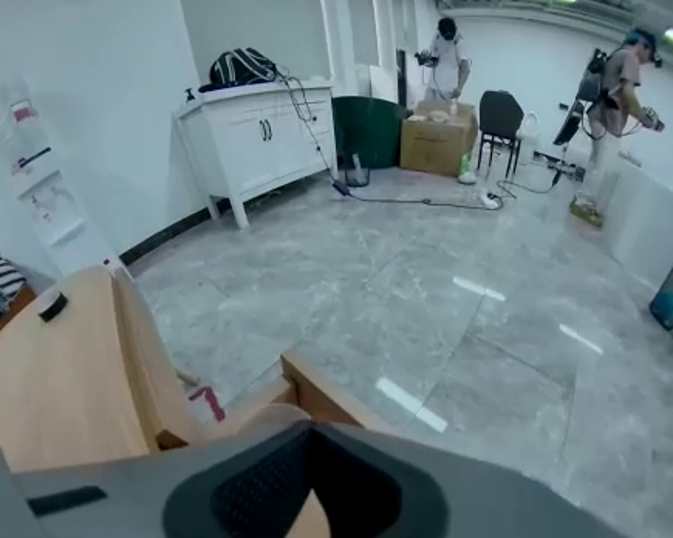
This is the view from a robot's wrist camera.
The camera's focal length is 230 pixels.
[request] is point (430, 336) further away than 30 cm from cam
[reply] yes
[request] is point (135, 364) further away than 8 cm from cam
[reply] yes
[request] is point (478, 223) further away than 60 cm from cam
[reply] yes
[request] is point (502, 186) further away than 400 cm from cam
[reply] no
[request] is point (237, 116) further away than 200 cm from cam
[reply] no
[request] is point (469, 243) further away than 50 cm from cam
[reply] yes
